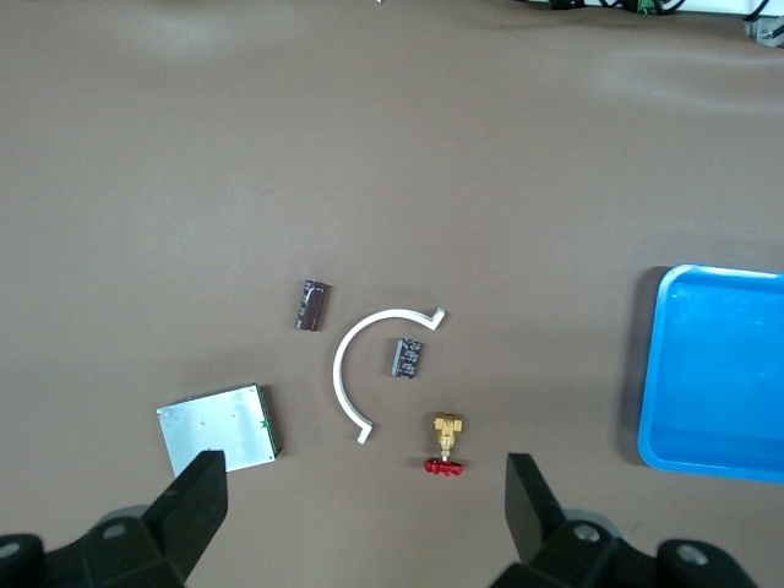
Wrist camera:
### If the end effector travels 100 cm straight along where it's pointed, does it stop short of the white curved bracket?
nope

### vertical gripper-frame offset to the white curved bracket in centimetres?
Jog 0.7 cm up.

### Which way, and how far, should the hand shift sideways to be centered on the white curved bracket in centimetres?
Approximately 1.3 cm right.

